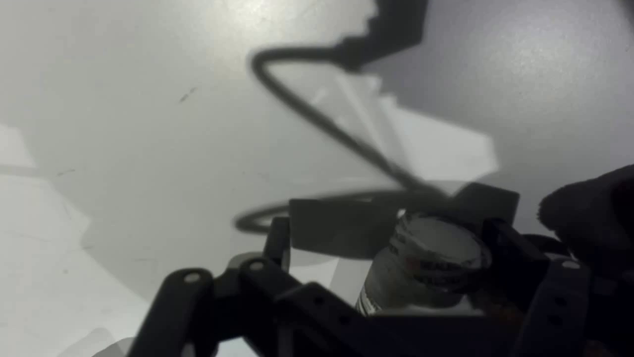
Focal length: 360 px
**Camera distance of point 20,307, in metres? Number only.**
0.225

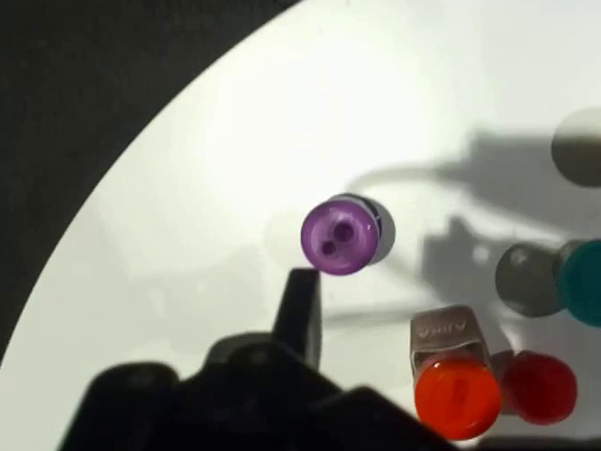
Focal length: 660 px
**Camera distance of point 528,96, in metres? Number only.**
0.405

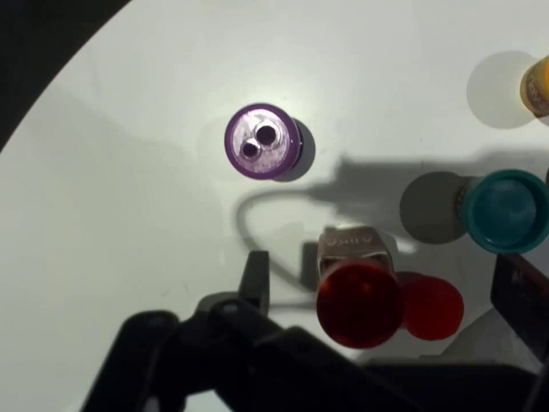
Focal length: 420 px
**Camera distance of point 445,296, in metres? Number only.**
0.269

